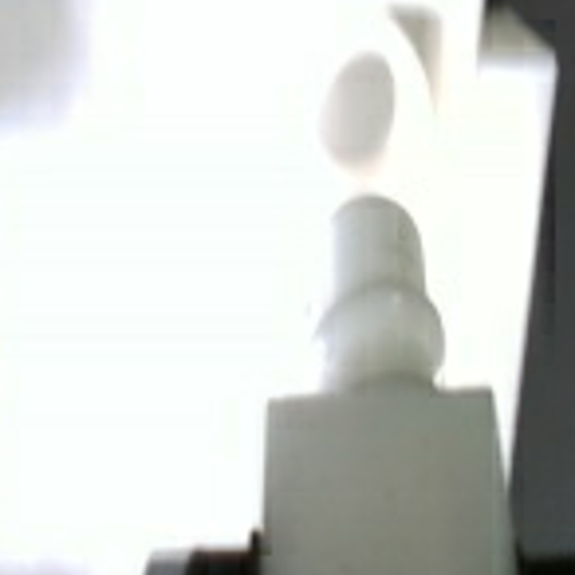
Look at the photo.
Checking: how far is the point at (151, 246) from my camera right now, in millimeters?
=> It's 179 mm away.
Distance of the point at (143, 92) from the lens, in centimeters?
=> I'd say 17 cm.
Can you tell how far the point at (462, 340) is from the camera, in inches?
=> Looks like 7 in.
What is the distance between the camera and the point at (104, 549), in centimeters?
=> I'd estimate 20 cm.
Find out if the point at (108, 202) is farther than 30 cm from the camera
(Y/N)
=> N
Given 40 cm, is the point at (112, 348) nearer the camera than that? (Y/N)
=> Y
